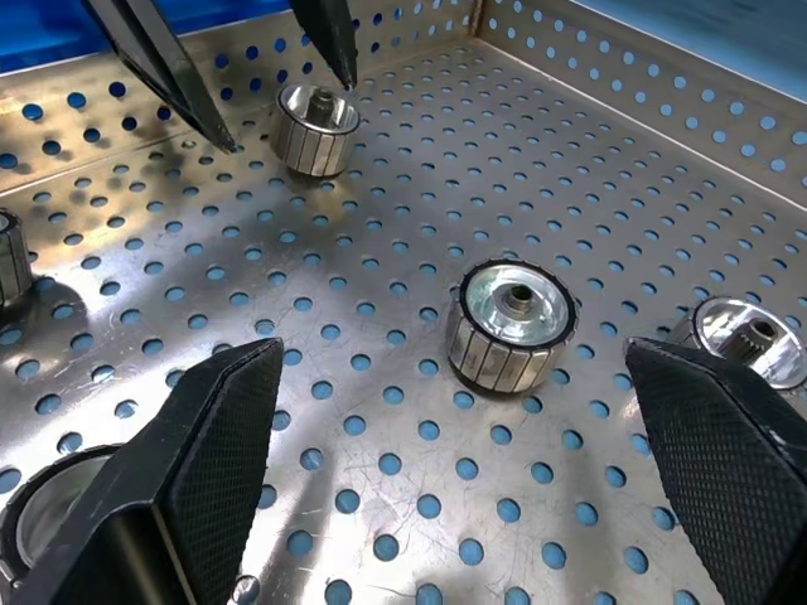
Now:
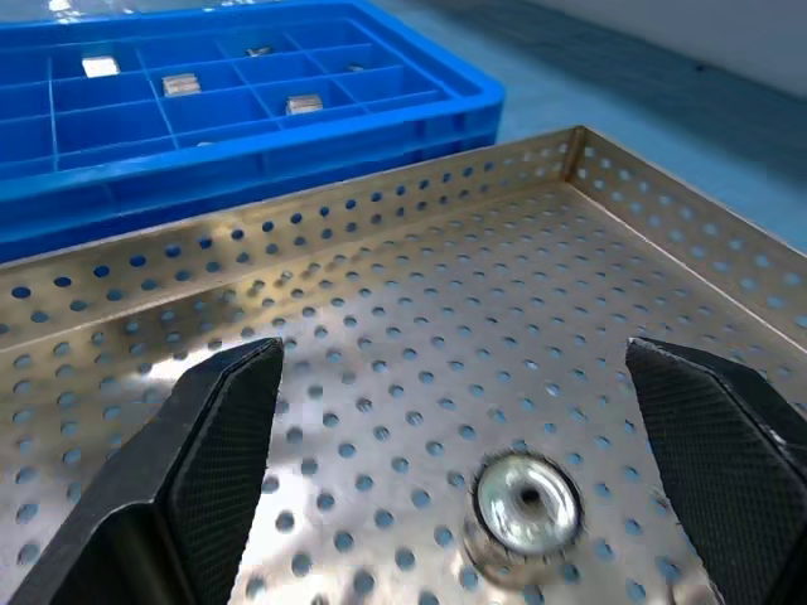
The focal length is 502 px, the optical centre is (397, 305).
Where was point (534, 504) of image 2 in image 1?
[526, 301]
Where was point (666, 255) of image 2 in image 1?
[585, 97]
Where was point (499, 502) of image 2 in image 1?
[491, 306]
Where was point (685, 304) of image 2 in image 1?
[612, 137]
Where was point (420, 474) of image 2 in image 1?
[390, 314]
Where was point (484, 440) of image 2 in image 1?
[450, 274]
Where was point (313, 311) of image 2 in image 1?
[231, 176]
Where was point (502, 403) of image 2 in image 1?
[460, 239]
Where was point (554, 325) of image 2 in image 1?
[494, 166]
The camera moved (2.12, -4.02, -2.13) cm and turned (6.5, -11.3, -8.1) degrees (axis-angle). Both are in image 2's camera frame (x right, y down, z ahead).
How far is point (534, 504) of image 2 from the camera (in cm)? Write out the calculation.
Same point in image 1: (526, 301)
Lens distortion: small
Without the rotation = (526, 301) rotated by (-6.5, 11.3, 8.1) degrees = (635, 387)
Disparity in y = 387 − 504 = -117 px
Pixels from centre = 387 − 305 = 82 px
Depth = (focal length × move down − pixels from centre × move ahead) / disparity = (502 × (-4.02) − 82 × (-2.13)) / (-117) = (-2018.04 − (-174.66)) / (-117) = -1843.38 / (-117) = 15.8 cm
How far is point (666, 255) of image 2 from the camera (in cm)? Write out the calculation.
Same point in image 1: (585, 97)
Lens distortion: small
Without the rotation = (585, 97) rotated by (-6.5, 11.3, 8.1) degrees = (725, 180)
Disparity in y = 180 − 255 = -75 px
Pixels from centre = 180 − 305 = -125 px
Depth = (focal length × move down − pixels from centre × move ahead) / disparity = (502 × (-4.02) − (-125) × (-2.13)) / (-75) = (-2018.04 − 266.25) / (-75) = -2284.29 / (-75) = 30.5 cm
